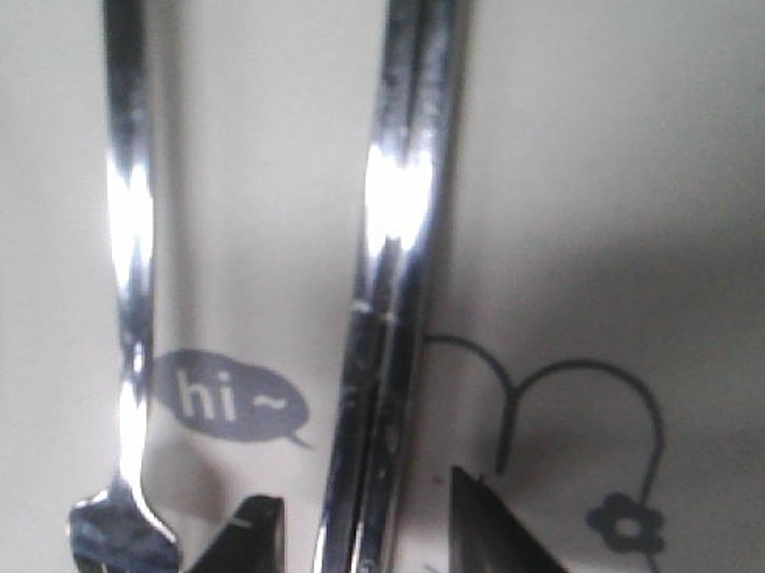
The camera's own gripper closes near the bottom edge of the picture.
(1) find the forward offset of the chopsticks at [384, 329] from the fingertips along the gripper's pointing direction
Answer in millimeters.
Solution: around 17mm
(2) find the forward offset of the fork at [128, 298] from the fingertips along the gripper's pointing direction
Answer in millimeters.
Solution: around 30mm
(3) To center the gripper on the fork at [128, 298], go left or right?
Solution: left
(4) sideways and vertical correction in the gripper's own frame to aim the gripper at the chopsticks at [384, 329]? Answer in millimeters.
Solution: right: 2mm and up: 30mm
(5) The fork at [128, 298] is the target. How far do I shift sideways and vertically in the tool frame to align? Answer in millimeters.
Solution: left: 43mm and up: 31mm
